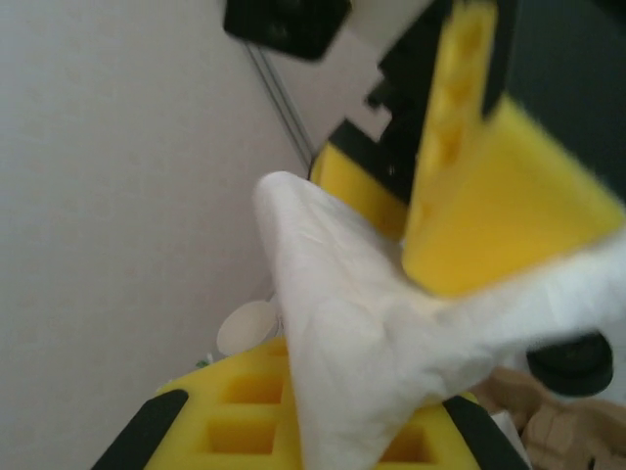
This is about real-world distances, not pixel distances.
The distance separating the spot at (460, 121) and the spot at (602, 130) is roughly 25mm.
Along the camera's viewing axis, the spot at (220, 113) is 777mm out.
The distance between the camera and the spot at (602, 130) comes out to 69mm.
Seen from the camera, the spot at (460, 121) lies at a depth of 78mm.
